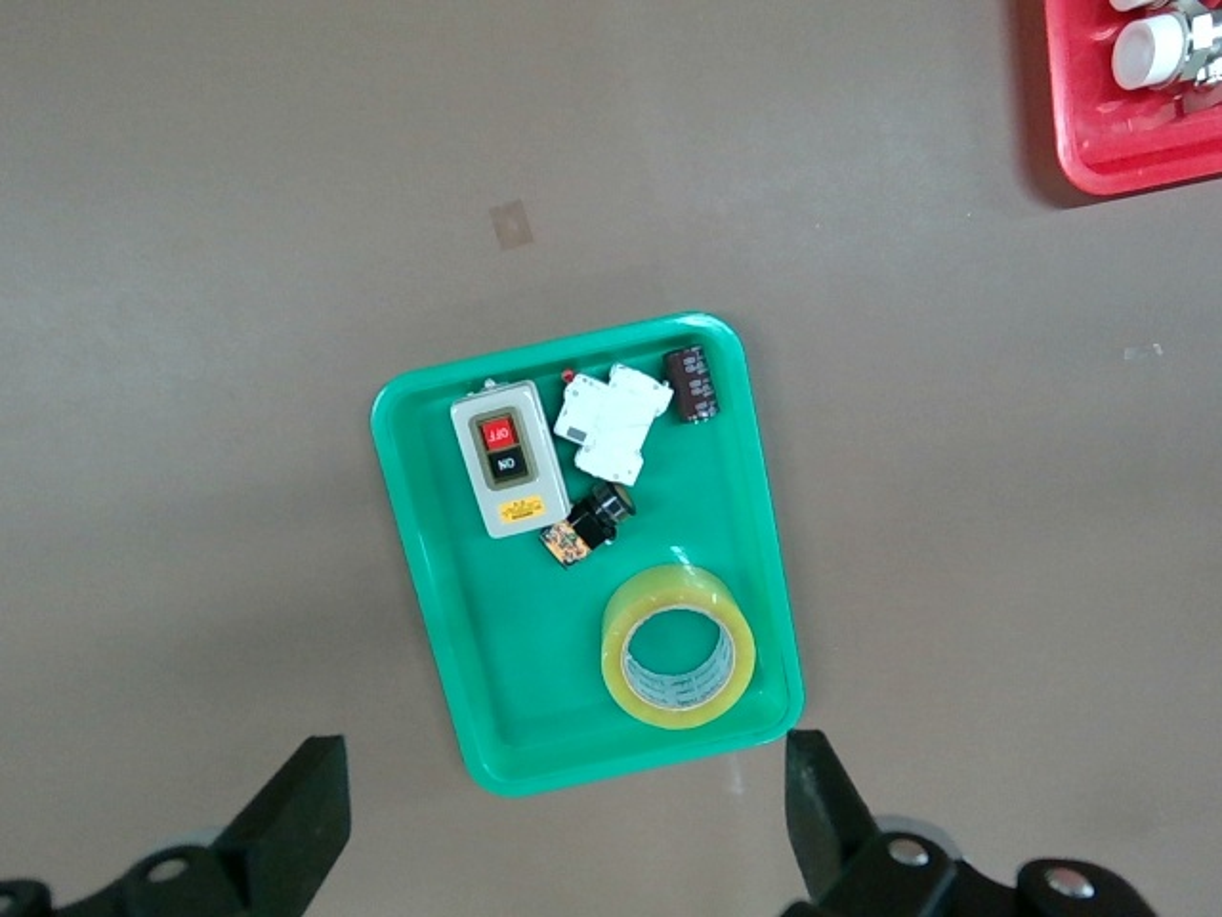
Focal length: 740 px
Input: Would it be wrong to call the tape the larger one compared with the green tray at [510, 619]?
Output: yes
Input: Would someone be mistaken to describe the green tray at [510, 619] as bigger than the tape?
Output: no
